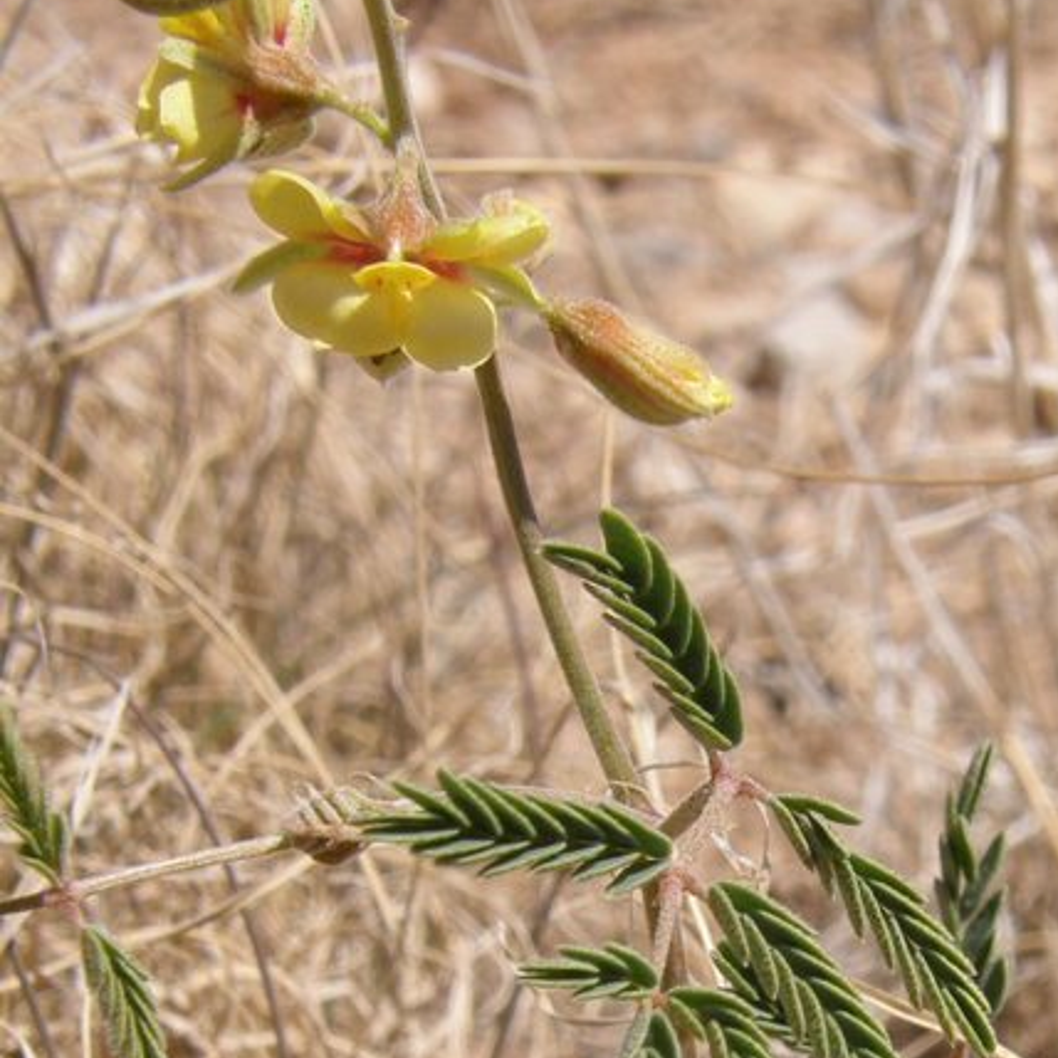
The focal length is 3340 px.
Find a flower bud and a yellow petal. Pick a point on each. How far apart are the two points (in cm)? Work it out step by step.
Flower bud: pixel (636, 364), depth: about 21.1 cm
Yellow petal: pixel (337, 310), depth: about 20.4 cm
Gap across the image: about 1.8 cm
Depth gap = 21.1 - 20.4 = 0.7 cm
Straight-line distance = sqrt(gap across the image^2 + depth gap^2) = sqrt(1.8^2 + 0.7^2) = 1.9 cm
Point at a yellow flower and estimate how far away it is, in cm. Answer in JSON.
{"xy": [391, 273], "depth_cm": 20.2}
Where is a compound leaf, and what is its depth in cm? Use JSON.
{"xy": [658, 626], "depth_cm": 20.5}
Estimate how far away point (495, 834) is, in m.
0.20
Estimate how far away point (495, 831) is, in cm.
19.8
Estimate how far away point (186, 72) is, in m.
0.21
